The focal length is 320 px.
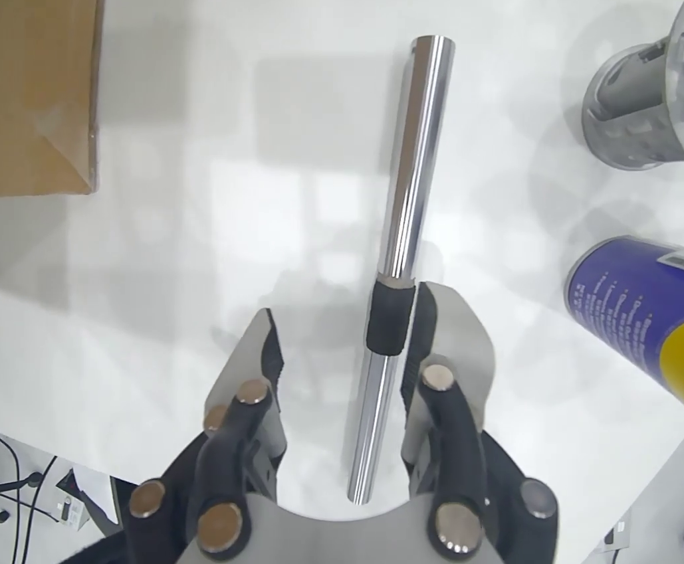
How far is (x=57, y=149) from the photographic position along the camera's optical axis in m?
0.14

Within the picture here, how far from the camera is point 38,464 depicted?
1201mm

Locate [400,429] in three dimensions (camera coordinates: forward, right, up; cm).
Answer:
(17.9, 3.3, -8.6)

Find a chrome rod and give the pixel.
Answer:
(415, 163)

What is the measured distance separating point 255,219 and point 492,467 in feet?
0.45

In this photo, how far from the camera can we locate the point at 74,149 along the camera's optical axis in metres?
0.15

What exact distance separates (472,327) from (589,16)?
13.1 centimetres

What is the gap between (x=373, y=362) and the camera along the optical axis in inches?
6.21

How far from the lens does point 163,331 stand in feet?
0.61

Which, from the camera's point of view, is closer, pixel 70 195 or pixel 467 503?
pixel 467 503

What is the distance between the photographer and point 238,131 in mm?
147

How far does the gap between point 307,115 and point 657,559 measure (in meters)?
1.55

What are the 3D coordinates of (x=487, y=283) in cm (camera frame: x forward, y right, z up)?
(14.9, 6.9, -0.2)

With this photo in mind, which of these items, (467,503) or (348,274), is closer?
(467,503)

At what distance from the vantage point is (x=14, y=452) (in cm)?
122.0

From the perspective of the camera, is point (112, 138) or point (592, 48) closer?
point (592, 48)

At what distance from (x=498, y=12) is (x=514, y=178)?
6.5 cm

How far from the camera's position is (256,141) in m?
0.15
